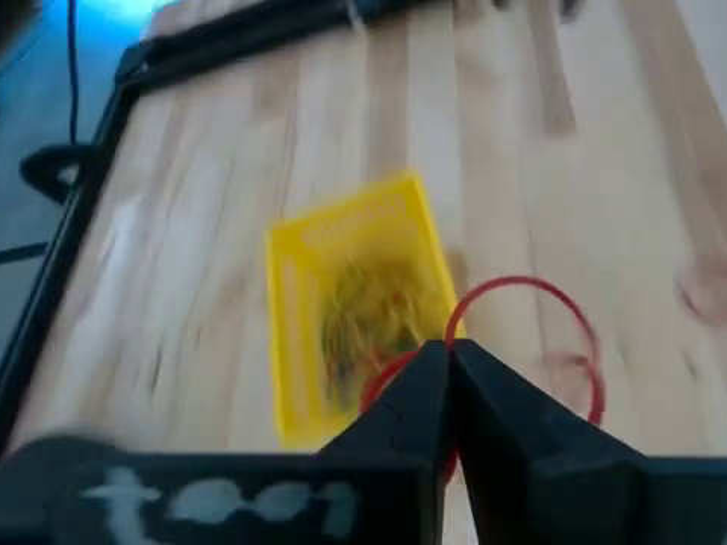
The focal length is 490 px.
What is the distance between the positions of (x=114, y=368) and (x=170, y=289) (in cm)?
7.8

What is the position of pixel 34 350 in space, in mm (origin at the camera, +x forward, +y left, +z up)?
(475, 300, -72)

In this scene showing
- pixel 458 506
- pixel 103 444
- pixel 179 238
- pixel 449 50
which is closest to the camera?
pixel 458 506

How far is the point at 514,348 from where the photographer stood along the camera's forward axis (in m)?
0.29

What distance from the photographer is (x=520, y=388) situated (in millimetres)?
79

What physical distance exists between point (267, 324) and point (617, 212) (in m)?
0.26

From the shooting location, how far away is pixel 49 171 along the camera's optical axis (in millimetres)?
585

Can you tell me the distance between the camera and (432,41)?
45.2 cm

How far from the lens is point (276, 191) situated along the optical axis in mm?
447

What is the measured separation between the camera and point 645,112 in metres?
0.33

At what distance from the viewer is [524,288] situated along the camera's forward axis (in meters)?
0.31

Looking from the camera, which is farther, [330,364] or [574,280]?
[330,364]

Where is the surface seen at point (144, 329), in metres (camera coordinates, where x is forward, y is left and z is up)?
(0.435, 0.185, -0.049)

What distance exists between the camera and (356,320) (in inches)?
13.09

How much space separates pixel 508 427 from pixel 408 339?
0.790ft

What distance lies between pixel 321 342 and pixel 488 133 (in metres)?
0.20

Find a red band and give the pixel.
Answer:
(529,295)

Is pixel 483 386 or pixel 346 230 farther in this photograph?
pixel 346 230

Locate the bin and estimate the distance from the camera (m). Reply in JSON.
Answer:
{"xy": [353, 303], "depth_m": 0.341}
